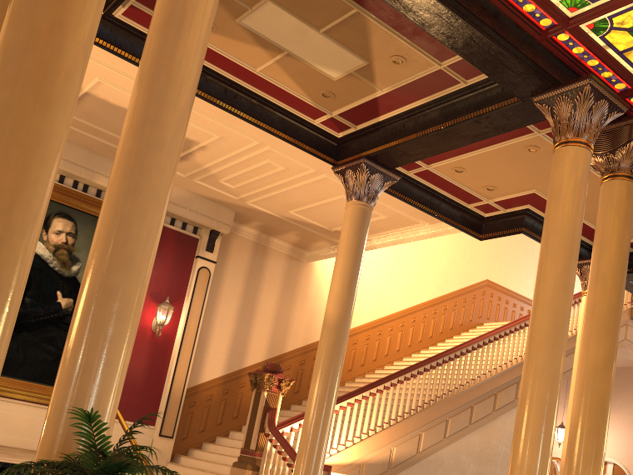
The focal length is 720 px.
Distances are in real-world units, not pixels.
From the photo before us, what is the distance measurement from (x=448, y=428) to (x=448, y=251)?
6747 millimetres

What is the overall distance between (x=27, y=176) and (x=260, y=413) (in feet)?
23.0

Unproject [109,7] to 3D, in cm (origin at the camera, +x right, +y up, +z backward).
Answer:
(-201, 218, -741)

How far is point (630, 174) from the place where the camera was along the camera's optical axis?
286 inches

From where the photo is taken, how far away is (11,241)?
2.87 metres

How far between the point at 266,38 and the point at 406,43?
1.47 meters

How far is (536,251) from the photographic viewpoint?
19807 millimetres

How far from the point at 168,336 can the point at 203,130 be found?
13.4 ft

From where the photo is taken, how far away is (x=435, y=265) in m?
17.4

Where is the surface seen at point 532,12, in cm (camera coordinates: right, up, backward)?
(187, 195, -657)

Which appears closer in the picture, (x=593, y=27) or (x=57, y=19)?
(x=57, y=19)

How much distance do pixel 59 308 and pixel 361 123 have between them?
588 cm

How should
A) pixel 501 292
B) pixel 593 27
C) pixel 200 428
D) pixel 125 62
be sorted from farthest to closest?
pixel 501 292, pixel 200 428, pixel 125 62, pixel 593 27

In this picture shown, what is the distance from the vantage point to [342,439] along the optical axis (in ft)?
33.8

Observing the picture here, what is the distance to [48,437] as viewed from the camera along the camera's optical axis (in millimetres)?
3713

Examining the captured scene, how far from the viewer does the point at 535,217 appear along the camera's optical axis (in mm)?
10715

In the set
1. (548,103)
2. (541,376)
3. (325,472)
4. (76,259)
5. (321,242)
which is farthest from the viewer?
(321,242)

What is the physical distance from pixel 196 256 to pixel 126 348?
940 centimetres

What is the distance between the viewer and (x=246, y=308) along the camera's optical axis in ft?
46.2

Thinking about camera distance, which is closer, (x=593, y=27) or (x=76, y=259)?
(x=593, y=27)

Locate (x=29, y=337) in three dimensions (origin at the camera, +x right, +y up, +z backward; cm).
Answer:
(-446, -157, -1140)

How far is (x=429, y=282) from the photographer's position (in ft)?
56.4

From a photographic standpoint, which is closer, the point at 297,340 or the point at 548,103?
the point at 548,103
